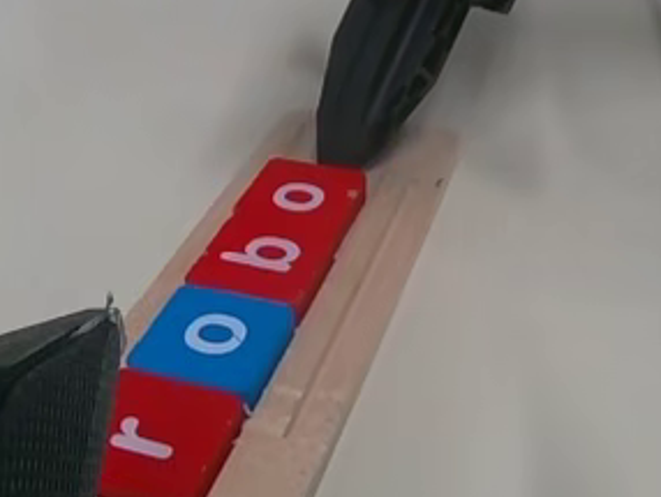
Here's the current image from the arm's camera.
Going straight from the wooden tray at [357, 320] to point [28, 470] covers seven inches.
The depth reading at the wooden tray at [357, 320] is ten inches.
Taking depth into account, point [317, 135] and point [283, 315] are four inches apart.
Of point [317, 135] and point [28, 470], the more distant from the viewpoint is point [317, 135].
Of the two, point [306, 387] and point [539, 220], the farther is point [539, 220].
